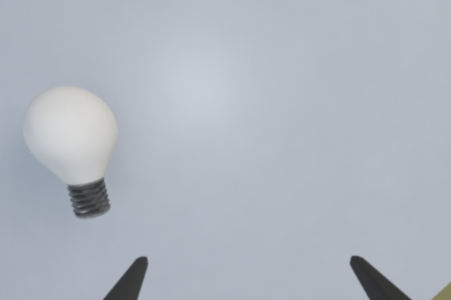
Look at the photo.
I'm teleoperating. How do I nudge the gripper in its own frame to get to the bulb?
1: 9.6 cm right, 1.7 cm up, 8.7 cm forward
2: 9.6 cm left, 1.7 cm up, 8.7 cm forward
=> 2
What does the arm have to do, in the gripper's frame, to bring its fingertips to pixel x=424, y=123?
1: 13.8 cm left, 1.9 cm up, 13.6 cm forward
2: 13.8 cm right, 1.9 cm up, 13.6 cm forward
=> 2
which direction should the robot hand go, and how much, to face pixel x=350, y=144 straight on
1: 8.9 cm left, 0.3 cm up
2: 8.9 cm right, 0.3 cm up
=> 2
